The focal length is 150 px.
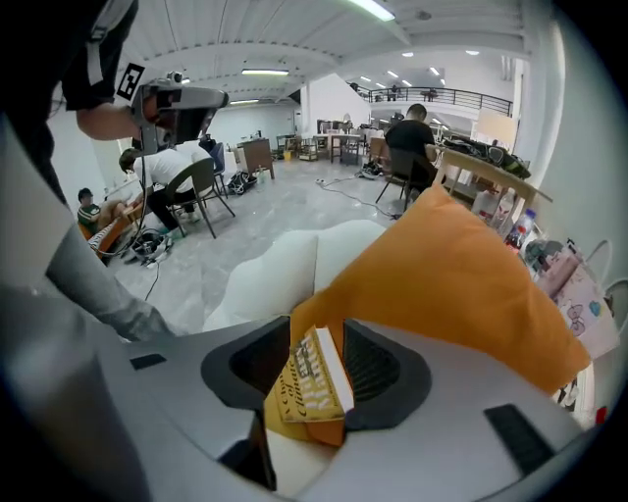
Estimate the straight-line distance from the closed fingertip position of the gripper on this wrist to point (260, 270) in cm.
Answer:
39.5

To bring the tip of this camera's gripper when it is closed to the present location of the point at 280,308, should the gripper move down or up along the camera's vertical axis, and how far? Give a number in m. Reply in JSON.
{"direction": "down", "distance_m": 0.146}

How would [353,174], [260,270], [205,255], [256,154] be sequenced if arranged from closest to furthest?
[260,270] → [205,255] → [256,154] → [353,174]

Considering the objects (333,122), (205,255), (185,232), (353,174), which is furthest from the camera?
(333,122)

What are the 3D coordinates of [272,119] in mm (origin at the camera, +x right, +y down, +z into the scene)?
(-1676, -5009, 4702)

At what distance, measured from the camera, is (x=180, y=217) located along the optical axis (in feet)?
4.834

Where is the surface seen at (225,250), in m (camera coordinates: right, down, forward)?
(-0.728, 0.036, 1.105)

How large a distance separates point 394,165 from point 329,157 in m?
3.743

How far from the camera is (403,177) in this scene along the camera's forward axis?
130.0cm

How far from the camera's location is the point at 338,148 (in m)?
3.926

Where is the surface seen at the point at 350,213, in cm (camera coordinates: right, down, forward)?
(37.6, -34.4, 151.5)

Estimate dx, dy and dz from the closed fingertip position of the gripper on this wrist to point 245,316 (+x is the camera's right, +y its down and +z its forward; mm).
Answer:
(-210, 168, 313)

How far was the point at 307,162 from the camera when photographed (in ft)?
12.855

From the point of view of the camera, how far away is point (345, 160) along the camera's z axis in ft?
12.057

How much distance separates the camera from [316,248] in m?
0.490

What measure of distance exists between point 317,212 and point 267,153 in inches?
67.98

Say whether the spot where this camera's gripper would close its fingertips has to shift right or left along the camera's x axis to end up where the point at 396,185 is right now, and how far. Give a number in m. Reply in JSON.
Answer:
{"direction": "right", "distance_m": 1.389}

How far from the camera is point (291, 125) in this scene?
504.9cm

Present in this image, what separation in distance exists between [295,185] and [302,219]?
1084 mm

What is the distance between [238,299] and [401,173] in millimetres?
1644

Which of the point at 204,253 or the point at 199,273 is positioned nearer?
the point at 199,273

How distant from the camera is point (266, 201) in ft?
6.017

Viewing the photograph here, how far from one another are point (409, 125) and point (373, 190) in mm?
1107

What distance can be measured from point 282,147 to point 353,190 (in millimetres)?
4779

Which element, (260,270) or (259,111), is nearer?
(260,270)

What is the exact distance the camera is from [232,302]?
1.411 ft

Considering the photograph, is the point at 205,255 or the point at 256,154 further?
the point at 256,154
